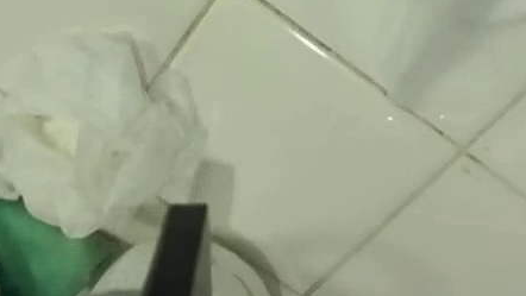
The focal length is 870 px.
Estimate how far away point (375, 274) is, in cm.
38.4
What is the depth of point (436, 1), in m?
0.308
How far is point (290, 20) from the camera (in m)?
0.327
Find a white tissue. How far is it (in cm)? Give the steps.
Position in the image: (86, 145)
Edge pixels: (6, 89), (192, 185)
Span in the image = sqrt((192 - 6)**2 + (185 - 89)**2) = 209 px
Actual span ~ 8.9 cm
Distance = focal length * actual span / span in the image = 870 * 8.9 / 209 = 37.0 cm
